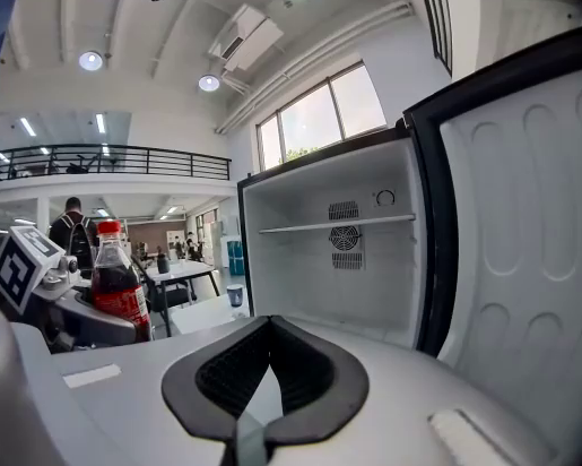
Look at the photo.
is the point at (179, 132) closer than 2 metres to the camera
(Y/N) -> N
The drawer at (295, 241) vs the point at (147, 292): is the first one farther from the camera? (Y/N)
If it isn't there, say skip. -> skip
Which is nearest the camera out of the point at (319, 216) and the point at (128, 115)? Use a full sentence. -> Of the point at (319, 216) and the point at (128, 115), the shallower in depth is the point at (319, 216).
